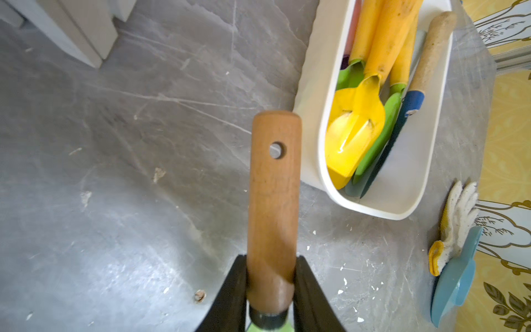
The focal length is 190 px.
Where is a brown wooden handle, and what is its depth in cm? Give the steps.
Pixel: (277, 126)
Endpoints: (269, 313), (277, 110)
Size in pixels = √((277 - 269)² + (313 - 110)²) = 203 px
True size ≈ 7.9 cm
Depth = focal length × true size / size in pixels = 190 × 7.9 / 203 = 7.4 cm
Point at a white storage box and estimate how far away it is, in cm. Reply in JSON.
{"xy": [391, 198], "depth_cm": 21.0}
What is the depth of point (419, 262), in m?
0.34
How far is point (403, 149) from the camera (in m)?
0.22
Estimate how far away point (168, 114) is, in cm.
14.2
